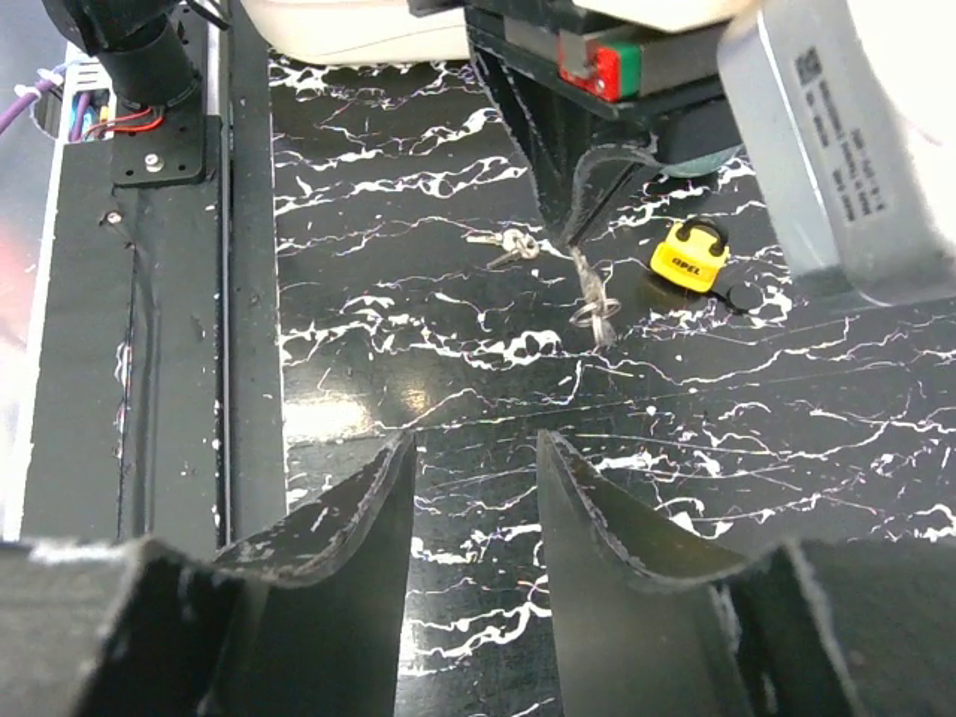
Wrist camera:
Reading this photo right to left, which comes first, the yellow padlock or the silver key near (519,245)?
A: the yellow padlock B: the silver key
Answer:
A
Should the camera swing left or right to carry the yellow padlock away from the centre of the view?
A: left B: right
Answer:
A
